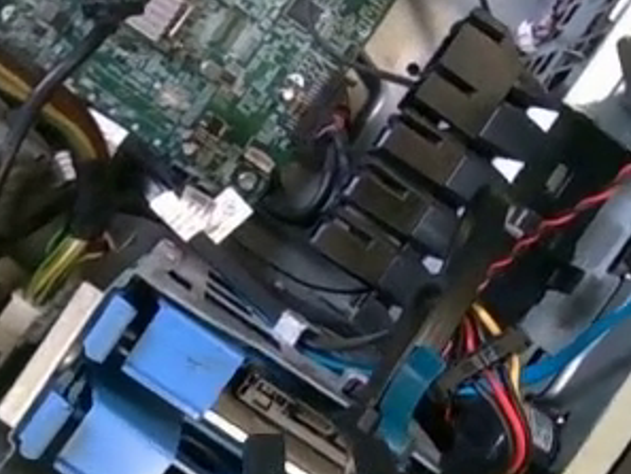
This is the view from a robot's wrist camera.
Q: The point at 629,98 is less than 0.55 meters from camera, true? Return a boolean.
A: true
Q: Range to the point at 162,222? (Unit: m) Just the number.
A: 0.305
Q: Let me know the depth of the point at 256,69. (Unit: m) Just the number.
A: 0.357
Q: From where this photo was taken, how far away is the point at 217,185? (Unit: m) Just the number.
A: 0.359
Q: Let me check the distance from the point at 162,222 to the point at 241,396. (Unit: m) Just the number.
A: 0.095
